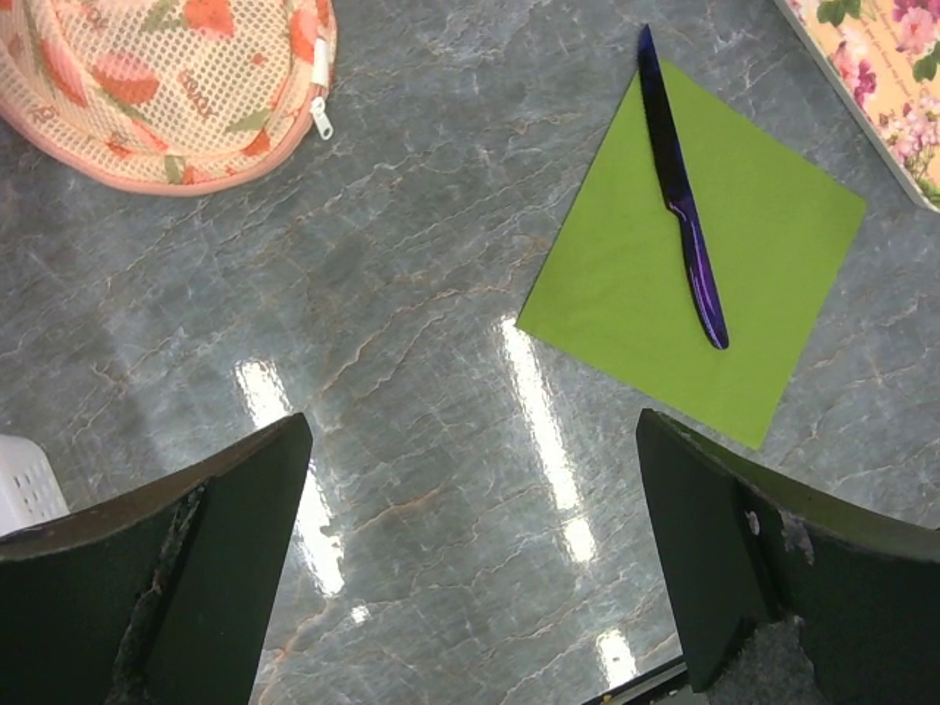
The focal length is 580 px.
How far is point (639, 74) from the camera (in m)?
0.37
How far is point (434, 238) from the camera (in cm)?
34.7
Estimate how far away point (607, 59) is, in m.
0.36
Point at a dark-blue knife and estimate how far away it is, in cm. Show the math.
Location: (667, 153)
Edges: (639, 44), (717, 347)
Size in pixels = √((717 − 639)² + (347 − 44)²) = 313 px
Physical size ≈ 20.4 cm
Distance from the camera = focal length × physical size / size in pixels = 580 × 20.4 / 313 = 37.8 cm
